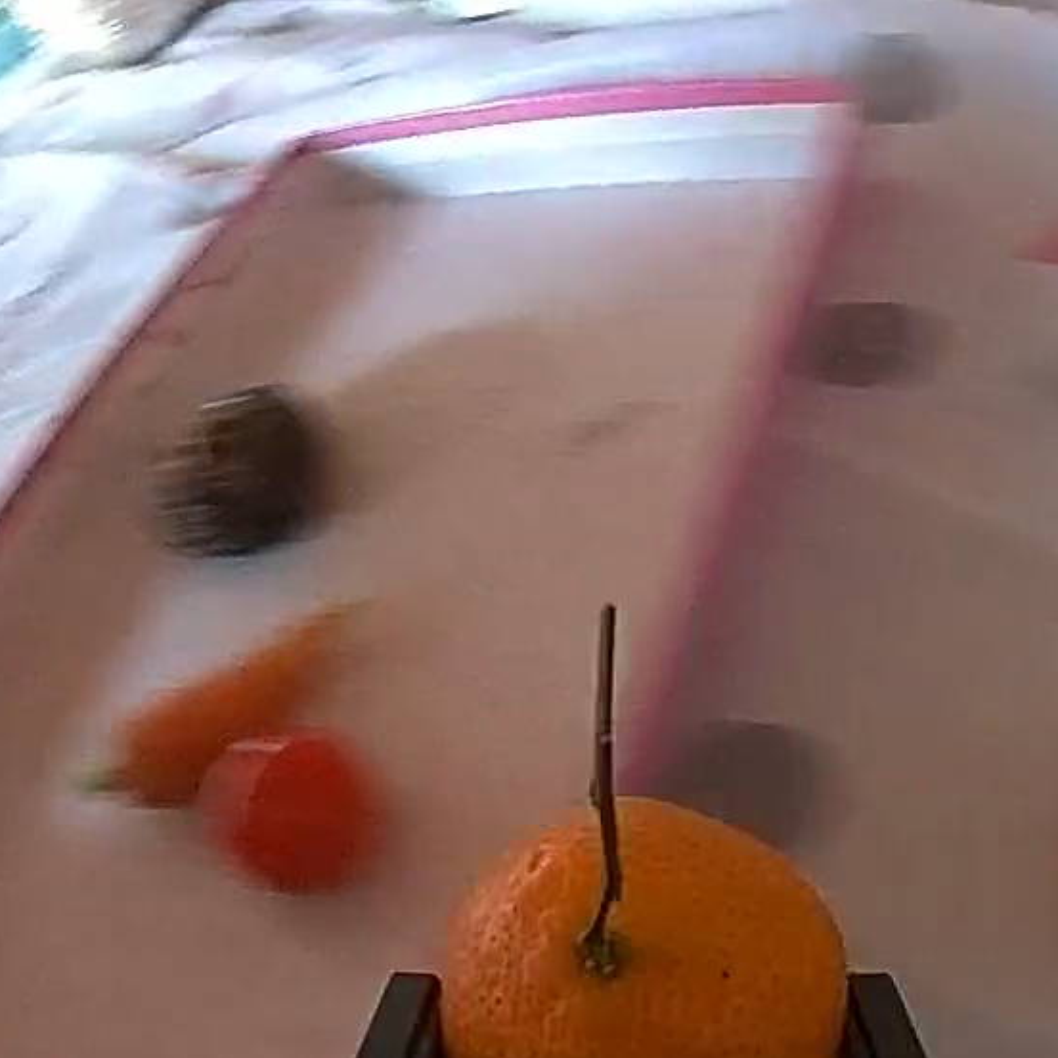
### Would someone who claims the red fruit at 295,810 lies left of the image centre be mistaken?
No.

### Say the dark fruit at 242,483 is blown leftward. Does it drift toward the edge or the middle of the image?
The edge.

